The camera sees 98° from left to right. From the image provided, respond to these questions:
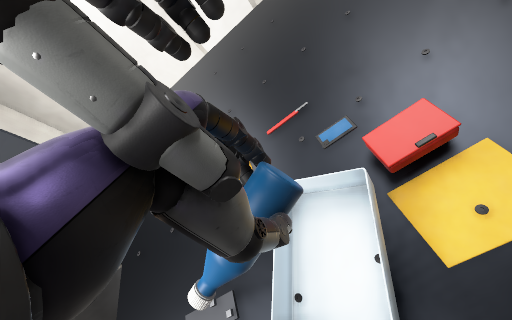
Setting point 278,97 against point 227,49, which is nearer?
point 278,97

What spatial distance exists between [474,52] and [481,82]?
0.11m

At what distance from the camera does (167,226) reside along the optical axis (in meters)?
1.09

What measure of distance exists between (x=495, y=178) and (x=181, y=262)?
1022mm

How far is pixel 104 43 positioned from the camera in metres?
0.08

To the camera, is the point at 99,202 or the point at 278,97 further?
the point at 278,97

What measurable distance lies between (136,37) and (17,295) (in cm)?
373.5

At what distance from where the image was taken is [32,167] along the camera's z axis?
0.08m

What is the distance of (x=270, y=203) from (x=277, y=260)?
0.41 m

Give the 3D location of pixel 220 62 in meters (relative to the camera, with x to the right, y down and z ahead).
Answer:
(-0.247, -0.679, 1.563)

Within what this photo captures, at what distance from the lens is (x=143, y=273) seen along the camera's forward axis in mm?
1036

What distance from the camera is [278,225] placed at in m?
0.22

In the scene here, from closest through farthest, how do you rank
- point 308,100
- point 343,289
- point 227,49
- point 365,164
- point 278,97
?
point 343,289 → point 365,164 → point 308,100 → point 278,97 → point 227,49

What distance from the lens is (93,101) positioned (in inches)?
3.11

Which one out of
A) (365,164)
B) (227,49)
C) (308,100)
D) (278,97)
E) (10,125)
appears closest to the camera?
(365,164)

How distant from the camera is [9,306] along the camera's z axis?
6.1 centimetres

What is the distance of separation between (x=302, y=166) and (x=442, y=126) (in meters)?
0.40

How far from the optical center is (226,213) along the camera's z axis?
0.461 feet

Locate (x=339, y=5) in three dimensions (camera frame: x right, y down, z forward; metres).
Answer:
(0.408, -0.754, 1.096)

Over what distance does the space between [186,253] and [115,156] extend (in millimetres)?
955

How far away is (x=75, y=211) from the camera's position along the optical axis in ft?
0.25

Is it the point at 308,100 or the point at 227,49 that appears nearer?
the point at 308,100

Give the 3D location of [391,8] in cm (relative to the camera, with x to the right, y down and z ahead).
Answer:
(54.3, -60.7, 90.0)
